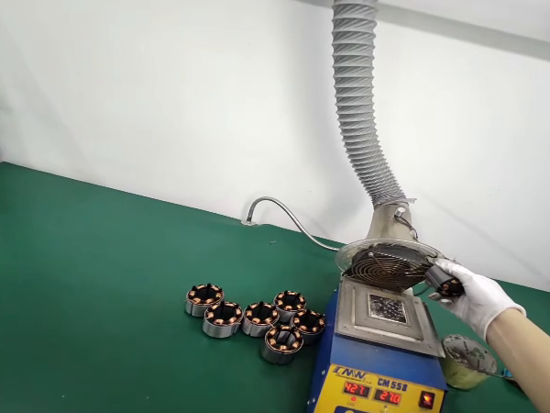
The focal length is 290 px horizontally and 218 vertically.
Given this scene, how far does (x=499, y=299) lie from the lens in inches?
10.50

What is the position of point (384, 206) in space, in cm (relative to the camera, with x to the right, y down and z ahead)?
(21.7, 0.0, 53.7)

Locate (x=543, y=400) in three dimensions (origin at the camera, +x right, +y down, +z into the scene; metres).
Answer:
(0.227, 0.216, 0.193)

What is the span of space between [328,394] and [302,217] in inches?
21.90

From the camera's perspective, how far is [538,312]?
0.773 m

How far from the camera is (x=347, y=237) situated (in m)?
0.778

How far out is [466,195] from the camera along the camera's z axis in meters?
0.641

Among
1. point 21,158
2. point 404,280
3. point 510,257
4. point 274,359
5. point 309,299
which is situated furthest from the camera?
point 21,158

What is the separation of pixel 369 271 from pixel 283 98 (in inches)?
20.39

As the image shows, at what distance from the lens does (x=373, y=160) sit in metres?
0.543

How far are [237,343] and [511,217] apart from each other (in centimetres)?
70.4

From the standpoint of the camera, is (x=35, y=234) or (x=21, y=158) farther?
(x=21, y=158)

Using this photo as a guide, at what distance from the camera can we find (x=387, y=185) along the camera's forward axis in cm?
55.4

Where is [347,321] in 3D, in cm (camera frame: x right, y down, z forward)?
(9.6, 20.0, 35.0)

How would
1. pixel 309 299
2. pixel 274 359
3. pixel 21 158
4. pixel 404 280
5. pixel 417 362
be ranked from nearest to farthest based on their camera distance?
pixel 417 362, pixel 274 359, pixel 404 280, pixel 309 299, pixel 21 158

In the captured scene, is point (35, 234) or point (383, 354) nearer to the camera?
point (383, 354)

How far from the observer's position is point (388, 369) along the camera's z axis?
0.966ft

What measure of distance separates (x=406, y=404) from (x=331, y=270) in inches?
13.98

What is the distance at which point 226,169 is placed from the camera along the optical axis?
793 millimetres

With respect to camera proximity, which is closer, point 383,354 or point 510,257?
point 383,354

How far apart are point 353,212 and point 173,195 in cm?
51.6

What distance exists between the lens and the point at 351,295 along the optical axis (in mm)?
404

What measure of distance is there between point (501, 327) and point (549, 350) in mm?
42
